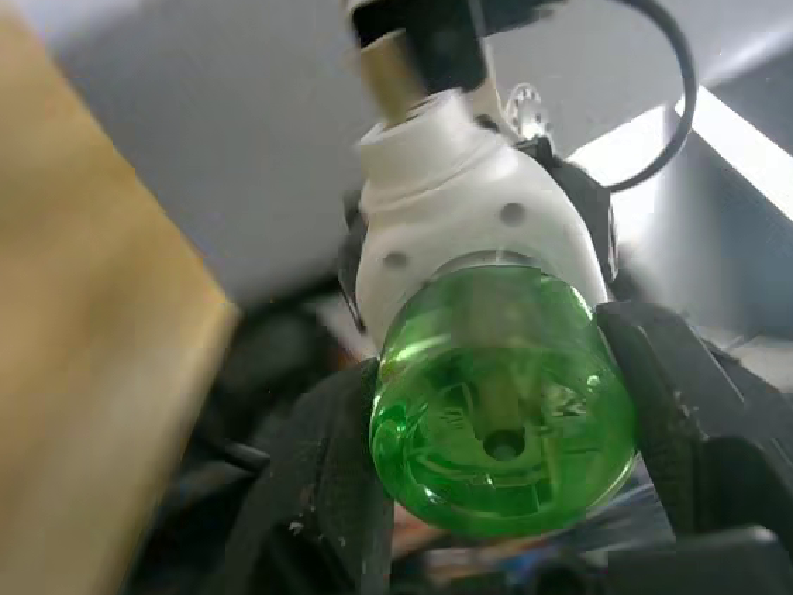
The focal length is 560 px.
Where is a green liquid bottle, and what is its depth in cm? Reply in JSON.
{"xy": [502, 430], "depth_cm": 8.3}
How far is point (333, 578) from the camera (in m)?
0.069
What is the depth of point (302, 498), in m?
0.068
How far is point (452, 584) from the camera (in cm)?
6.2
